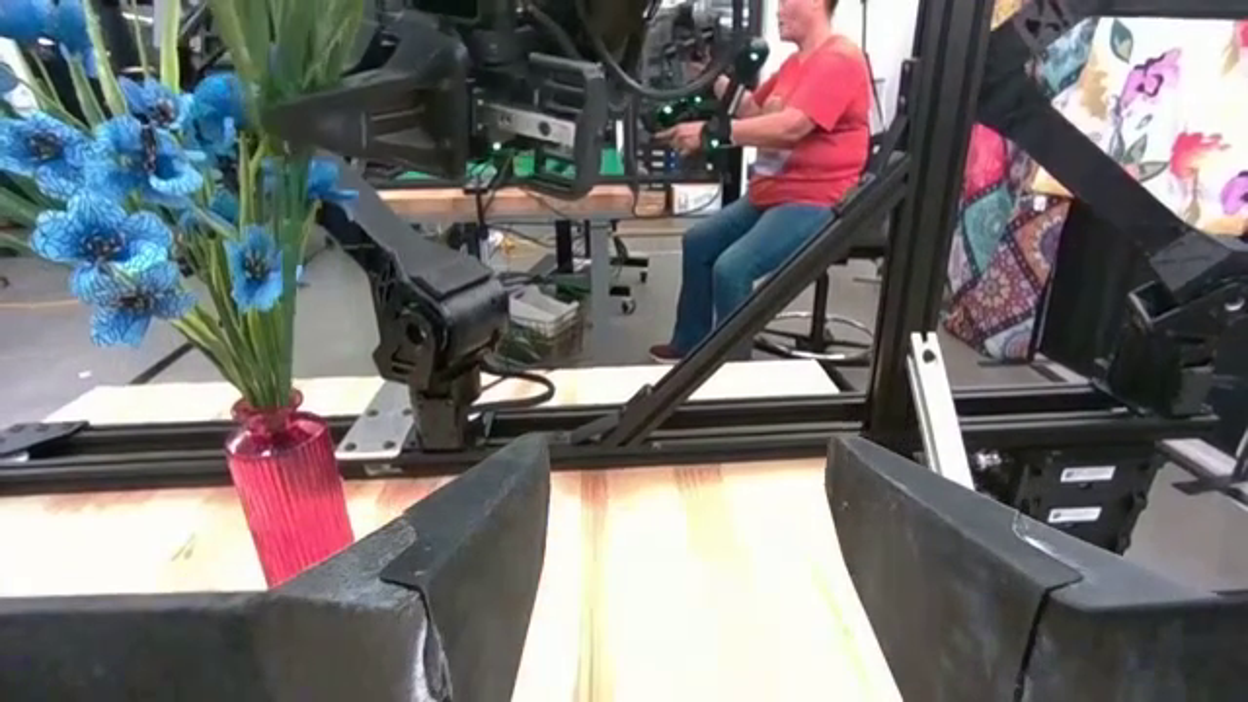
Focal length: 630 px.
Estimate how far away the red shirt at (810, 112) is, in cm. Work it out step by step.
Physical size ≈ 45.7 cm
Edges: (807, 203), (813, 51)
Size in pixels = √((813 - 807)² + (203 - 51)²) = 152 px
Depth = focal length · physical size / size in pixels = 630 · 45.7 / 152 = 189.4 cm
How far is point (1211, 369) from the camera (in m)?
0.508
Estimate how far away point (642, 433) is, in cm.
50.4
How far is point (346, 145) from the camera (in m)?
0.243
